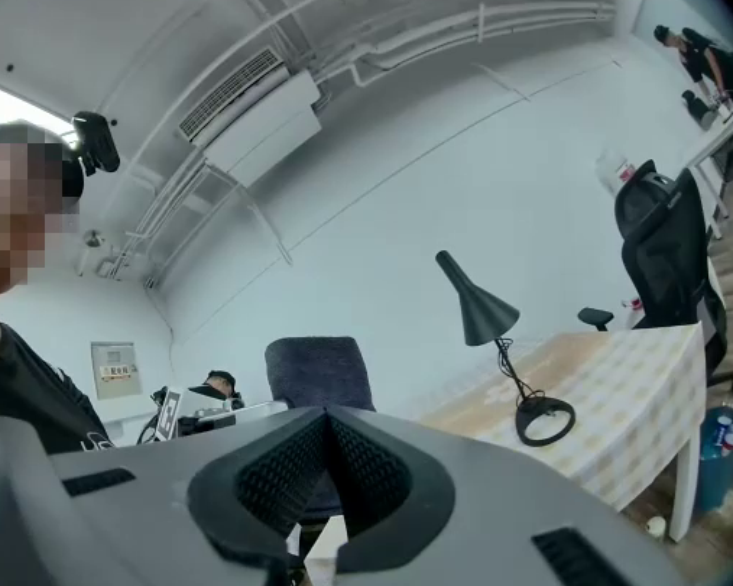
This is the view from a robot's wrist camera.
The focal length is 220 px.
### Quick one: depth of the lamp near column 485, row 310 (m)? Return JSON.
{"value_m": 0.497}

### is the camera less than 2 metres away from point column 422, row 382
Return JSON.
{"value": true}

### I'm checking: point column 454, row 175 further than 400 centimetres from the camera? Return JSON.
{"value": false}

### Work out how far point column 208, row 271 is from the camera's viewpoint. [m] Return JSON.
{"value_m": 1.823}

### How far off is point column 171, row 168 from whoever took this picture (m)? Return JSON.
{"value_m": 1.356}

